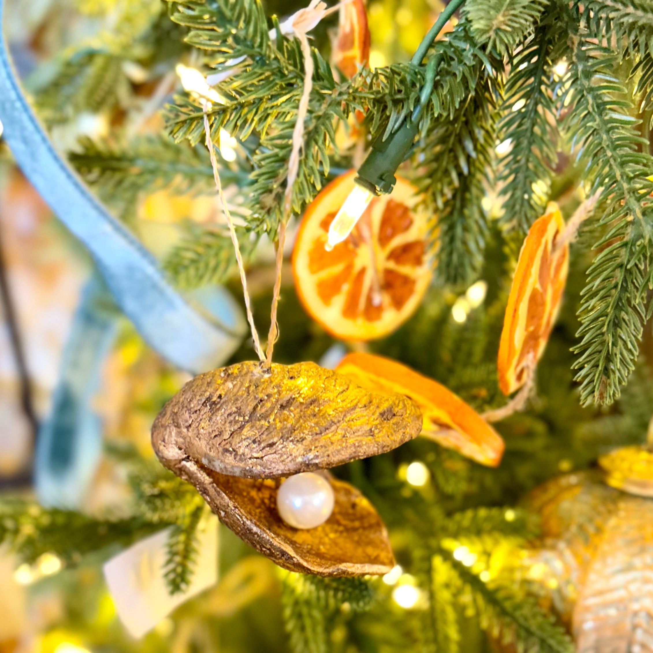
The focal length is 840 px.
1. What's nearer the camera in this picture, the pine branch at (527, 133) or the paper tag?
The pine branch
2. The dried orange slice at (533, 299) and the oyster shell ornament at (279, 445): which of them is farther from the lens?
The dried orange slice
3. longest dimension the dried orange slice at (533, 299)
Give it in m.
About 0.067 metres
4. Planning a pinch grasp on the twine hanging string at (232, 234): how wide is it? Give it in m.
About 0.002 metres
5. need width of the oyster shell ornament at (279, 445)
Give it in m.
About 0.078 metres
